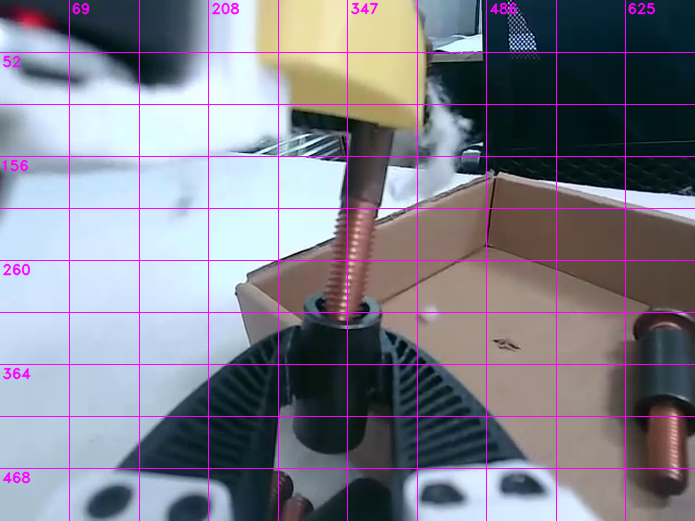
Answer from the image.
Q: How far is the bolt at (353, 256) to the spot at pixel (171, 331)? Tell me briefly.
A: Around 147 millimeters.
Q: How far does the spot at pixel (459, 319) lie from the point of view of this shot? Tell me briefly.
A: Close to 204 millimeters.
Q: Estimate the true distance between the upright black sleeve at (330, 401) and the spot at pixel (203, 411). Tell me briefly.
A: Best guess: 31 millimeters.
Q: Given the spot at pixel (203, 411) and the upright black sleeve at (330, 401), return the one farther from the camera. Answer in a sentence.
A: The upright black sleeve at (330, 401) sits farther back.
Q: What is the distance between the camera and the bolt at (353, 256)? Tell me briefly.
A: Roughly 111 millimeters.
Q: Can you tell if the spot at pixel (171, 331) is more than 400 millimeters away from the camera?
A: no
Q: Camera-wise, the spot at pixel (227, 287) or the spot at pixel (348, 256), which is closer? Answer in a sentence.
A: The spot at pixel (348, 256) is nearer the lens.
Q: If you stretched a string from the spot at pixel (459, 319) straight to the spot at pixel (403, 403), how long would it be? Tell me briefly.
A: Just about 113 millimeters.
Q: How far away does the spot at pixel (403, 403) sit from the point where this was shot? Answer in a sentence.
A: It's 96 millimeters away.
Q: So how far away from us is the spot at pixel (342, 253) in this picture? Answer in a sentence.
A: The camera is 111 millimeters from the spot at pixel (342, 253).
